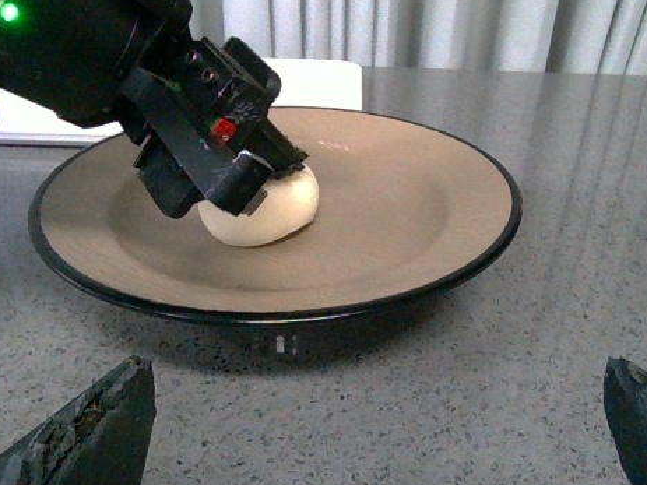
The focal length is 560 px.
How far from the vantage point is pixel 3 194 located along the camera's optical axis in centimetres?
36.4

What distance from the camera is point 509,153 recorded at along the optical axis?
1.457 feet

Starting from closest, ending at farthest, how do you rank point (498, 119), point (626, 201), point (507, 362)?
point (507, 362) → point (626, 201) → point (498, 119)

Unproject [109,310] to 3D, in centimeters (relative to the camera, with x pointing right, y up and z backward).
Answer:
(-9.8, -3.2, -25.5)

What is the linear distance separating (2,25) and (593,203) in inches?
13.49

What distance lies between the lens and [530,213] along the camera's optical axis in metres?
0.350

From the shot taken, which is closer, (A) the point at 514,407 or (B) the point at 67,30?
(B) the point at 67,30

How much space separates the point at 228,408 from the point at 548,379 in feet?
0.416

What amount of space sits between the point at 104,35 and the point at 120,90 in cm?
2.0

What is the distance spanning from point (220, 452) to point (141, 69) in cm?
13.7

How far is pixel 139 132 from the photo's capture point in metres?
0.214

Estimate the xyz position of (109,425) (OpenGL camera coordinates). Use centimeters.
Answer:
(-3.1, -2.7, -8.1)

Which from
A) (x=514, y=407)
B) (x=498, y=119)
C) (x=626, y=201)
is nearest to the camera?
(x=514, y=407)

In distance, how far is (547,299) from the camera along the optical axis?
0.882 feet

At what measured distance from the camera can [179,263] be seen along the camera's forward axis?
0.263 m

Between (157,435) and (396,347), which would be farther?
(396,347)

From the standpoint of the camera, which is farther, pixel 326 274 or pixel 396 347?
pixel 326 274

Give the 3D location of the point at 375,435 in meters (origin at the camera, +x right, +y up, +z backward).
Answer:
(0.018, -0.068, -0.195)

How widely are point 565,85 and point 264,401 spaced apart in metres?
0.560

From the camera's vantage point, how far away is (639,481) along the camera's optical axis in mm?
89

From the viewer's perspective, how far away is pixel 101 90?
19.6 cm

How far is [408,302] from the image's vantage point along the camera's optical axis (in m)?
0.191

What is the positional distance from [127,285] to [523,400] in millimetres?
153
